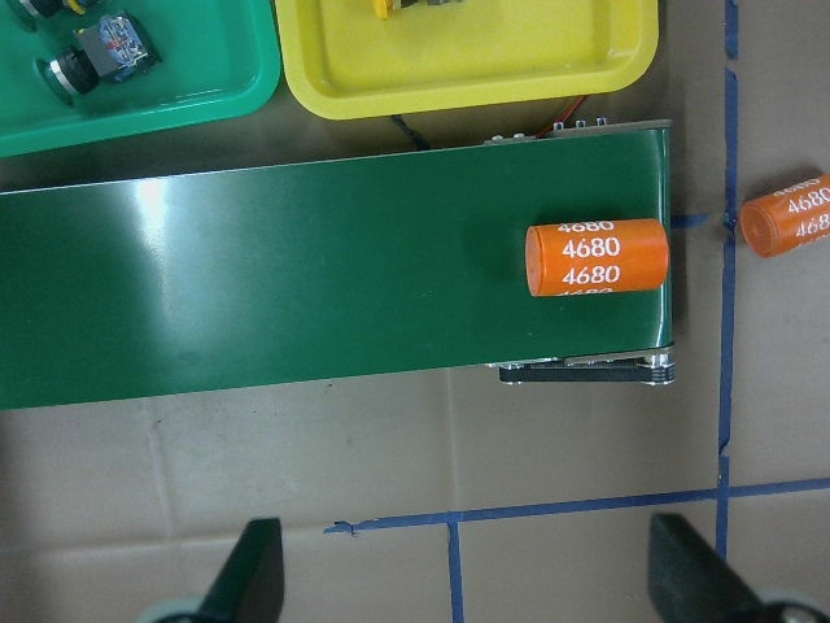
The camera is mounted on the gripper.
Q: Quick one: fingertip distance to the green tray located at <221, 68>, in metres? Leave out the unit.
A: 0.404
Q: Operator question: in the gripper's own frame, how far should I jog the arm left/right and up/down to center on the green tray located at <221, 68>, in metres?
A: 0.159 to the left and 0.212 up
